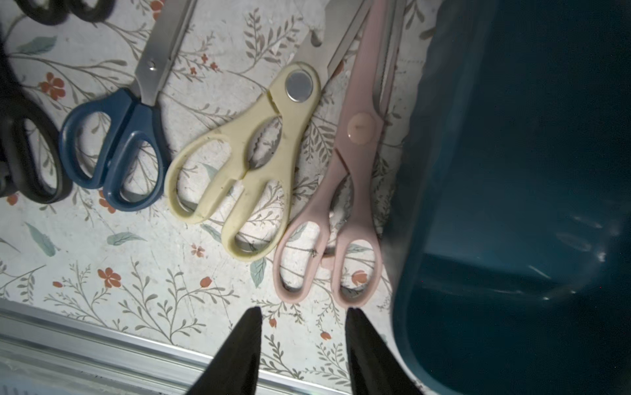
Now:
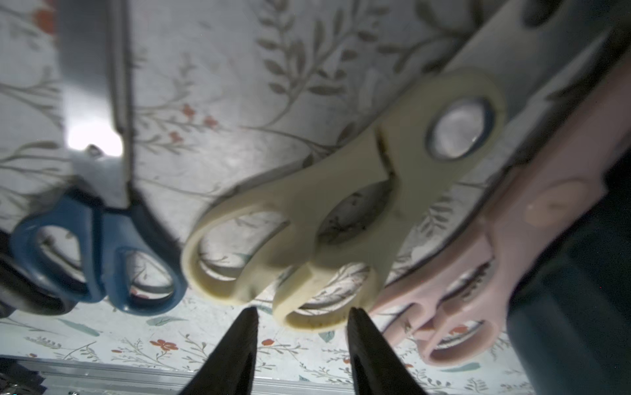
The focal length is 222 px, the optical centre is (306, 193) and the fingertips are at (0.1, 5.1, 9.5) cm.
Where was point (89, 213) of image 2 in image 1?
[130, 102]
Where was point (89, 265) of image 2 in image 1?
[107, 147]
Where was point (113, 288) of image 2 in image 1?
[111, 175]
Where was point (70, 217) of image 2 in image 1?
[117, 103]
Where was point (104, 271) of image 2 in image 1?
[114, 156]
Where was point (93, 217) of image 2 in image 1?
[130, 106]
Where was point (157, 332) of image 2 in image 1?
[111, 255]
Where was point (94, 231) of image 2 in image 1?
[125, 118]
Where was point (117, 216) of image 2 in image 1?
[145, 107]
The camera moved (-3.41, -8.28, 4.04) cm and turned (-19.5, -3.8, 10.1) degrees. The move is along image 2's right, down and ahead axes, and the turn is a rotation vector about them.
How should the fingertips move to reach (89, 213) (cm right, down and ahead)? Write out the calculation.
Match in image 1: (130, 102)
Lens distortion: small
Without the rotation = (130, 102) rotated by (19.5, 3.8, -10.1) degrees = (100, 44)
Shift in y = 44 - 213 = -169 px
Pixels from centre = 44 - 193 = -149 px
Depth = (focal length · move down - pixels from centre · move ahead) / shift = (222 · (-8.28) - (-149) · 4.04) / (-169) = (-1838.16 - (-601.96)) / (-169) = -1236.2 / (-169) = 7.3 cm
Right of the camera = (x - centre x) · depth / focal length = (89 - 306) · 7.3 / 222 = -7.1 cm
Down from the camera = (y - centre y) · depth / focal length = (213 - 193) · 7.3 / 222 = 0.7 cm
Offset = (right, down, depth) - fingertips = (-7.1, 0.7, 7.3) - (0.1, 5.1, 9.5) = (-7.2, -4.4, -2.2) cm
Between the fingers? no
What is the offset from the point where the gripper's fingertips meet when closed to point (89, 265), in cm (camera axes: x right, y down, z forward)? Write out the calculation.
Match in image 1: (107, 147)
Lens distortion: small
Without the rotation = (107, 147) rotated by (19.5, 3.8, -10.1) degrees = (101, 104)
Shift in y = 104 - 265 = -161 px
Pixels from centre = 104 - 193 = -89 px
Depth = (focal length · move down - pixels from centre · move ahead) / shift = (222 · (-8.28) - (-89) · 4.04) / (-161) = (-1838.16 - (-359.56)) / (-161) = -1478.6 / (-161) = 9.2 cm
Right of the camera ≈ -9.0 cm
Down from the camera ≈ 2.8 cm
Offset = (right, down, depth) - fingertips = (-9.0, 2.8, 9.2) - (0.1, 5.1, 9.5) = (-9.1, -2.3, -0.3) cm
Between the fingers? no
